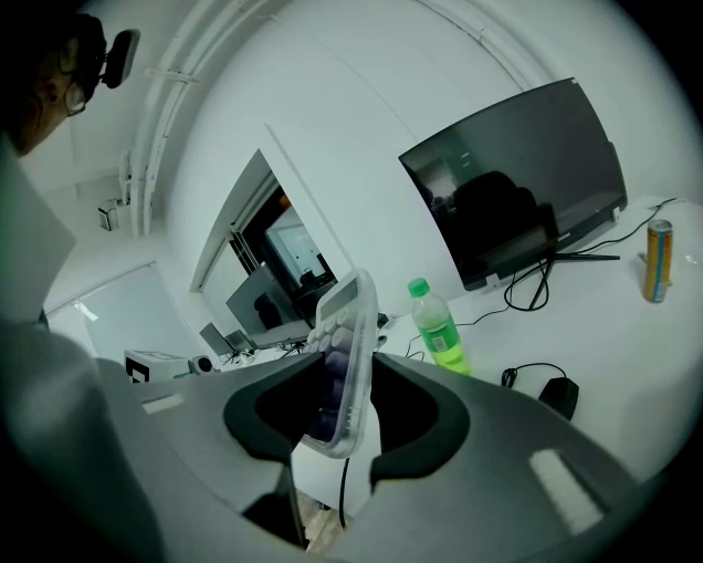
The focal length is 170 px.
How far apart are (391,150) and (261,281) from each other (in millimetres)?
717

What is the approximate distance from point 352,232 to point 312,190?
0.857 feet

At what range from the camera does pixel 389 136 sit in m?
0.478

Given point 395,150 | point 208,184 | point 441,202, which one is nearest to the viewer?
point 441,202

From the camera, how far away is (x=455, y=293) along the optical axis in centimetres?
57.7

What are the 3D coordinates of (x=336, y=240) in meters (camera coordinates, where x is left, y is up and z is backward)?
(0.064, 0.177, -0.700)

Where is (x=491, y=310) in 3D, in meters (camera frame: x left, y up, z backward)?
(-0.387, -0.082, -0.379)

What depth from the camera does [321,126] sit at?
1.751 feet

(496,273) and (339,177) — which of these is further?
(339,177)

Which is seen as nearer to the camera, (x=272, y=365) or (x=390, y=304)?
(x=272, y=365)

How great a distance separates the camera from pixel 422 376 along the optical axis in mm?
66

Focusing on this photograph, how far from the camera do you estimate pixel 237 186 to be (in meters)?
0.805

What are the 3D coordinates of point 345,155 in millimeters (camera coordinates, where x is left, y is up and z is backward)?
(23, 496, -556)

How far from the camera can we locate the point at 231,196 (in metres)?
0.852

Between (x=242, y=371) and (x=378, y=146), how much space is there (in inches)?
28.12

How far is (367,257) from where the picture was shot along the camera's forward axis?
67.8cm

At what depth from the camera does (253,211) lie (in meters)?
1.060

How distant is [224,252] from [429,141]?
169.9 cm

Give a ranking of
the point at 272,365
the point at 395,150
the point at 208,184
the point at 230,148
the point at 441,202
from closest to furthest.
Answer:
the point at 272,365 < the point at 441,202 < the point at 395,150 < the point at 230,148 < the point at 208,184

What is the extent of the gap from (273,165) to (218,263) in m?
1.301

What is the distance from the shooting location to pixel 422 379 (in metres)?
0.064

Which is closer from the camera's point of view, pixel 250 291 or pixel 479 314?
pixel 479 314

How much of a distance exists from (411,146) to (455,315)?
59.3 cm
